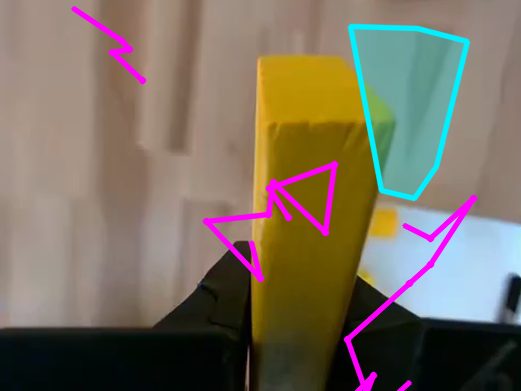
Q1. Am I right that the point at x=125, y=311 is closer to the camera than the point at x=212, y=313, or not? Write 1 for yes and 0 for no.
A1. 0

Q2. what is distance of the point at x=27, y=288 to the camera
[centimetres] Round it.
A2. 31

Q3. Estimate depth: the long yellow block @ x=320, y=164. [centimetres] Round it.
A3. 5

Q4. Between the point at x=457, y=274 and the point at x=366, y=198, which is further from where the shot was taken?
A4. point at x=457, y=274

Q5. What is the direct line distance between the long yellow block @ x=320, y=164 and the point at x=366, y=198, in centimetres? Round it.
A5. 1

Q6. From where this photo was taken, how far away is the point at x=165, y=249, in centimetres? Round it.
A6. 32

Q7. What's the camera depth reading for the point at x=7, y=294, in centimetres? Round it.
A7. 31

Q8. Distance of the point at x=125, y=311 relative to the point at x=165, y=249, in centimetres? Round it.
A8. 7

